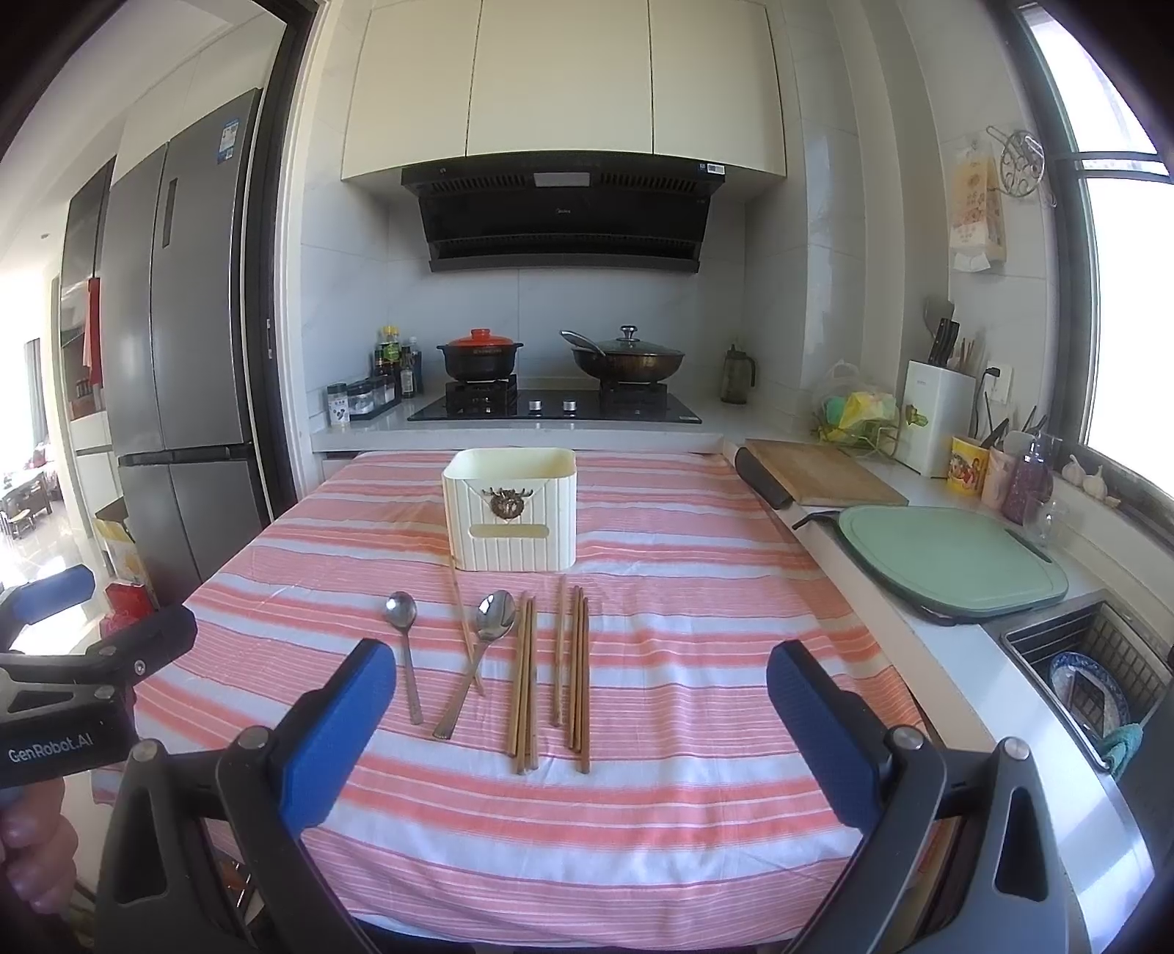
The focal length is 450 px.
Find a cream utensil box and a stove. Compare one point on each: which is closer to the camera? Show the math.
Cream utensil box: pixel (507, 498), depth ≈ 52.0 cm
Stove: pixel (483, 398), depth ≈ 123.4 cm
Compare the depths: 52.0 < 123.4
Answer: cream utensil box
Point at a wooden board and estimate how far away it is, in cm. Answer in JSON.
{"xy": [817, 475], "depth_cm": 69.5}
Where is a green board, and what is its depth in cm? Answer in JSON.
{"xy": [955, 561], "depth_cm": 42.9}
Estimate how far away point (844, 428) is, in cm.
89.9
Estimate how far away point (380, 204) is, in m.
1.178
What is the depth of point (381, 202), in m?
1.178
